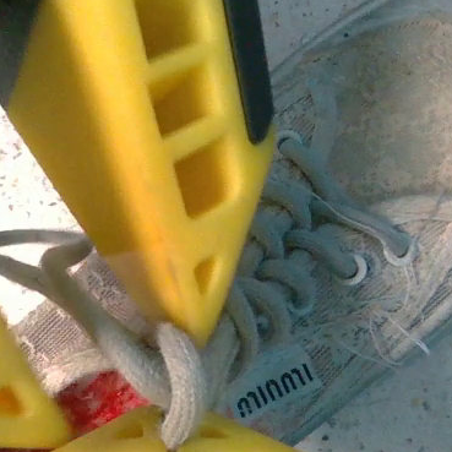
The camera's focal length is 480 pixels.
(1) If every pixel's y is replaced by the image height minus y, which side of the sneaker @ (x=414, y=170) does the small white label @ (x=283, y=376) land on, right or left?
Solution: left
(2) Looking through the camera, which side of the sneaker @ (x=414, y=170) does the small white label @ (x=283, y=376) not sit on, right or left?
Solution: right
